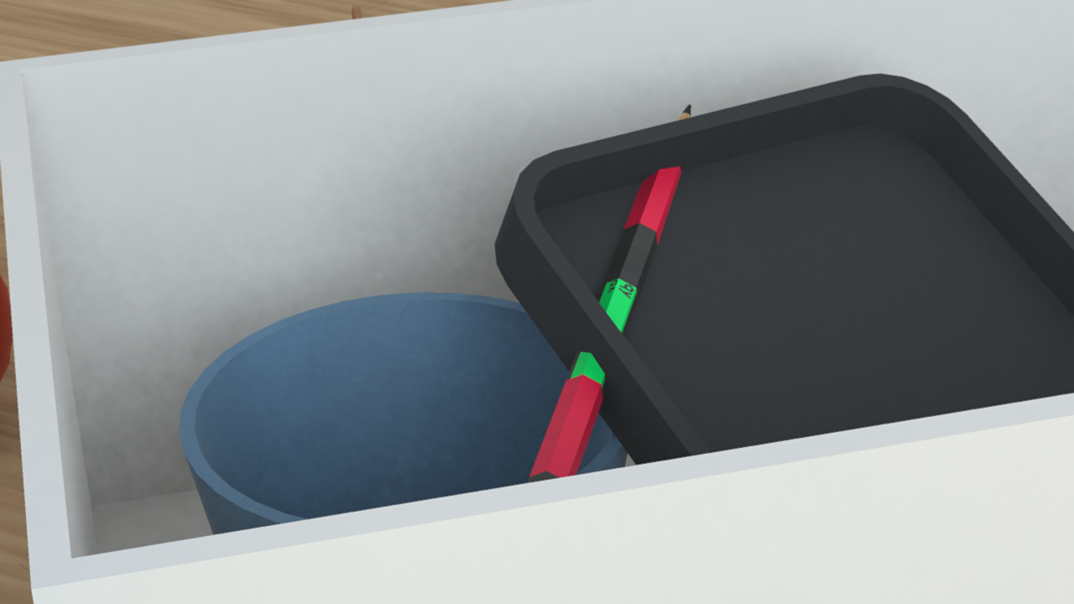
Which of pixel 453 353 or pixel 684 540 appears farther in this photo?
pixel 453 353

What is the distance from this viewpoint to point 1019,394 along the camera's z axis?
0.45m

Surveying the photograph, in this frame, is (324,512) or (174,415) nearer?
(324,512)

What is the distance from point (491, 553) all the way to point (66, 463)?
0.08 m

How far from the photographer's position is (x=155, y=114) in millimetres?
489

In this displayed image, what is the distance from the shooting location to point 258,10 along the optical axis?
0.83 m

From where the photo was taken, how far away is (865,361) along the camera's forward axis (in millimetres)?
442

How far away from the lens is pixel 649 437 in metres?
0.40

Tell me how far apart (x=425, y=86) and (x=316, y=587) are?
0.662ft

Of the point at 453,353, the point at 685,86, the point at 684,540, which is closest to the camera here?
the point at 684,540

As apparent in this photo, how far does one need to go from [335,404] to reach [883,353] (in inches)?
4.63

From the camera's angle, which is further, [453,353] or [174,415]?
[174,415]

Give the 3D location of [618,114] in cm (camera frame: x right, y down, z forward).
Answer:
(2.0, -4.5, 51.8)

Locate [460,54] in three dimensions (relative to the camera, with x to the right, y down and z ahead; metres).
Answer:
(-0.018, -0.057, 0.501)

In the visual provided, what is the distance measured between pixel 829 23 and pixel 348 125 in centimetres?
11.8

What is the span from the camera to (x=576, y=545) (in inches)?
13.04

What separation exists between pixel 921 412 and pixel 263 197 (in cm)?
16.4

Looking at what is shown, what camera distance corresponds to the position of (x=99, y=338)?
20.20 inches

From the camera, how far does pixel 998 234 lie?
0.48m

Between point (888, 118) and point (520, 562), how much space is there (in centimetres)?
20.0

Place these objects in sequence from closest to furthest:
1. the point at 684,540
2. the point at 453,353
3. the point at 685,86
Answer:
the point at 684,540
the point at 453,353
the point at 685,86

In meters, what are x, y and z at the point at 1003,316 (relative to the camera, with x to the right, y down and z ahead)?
(0.100, 0.003, 0.462)

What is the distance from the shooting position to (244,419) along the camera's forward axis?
44.9 cm
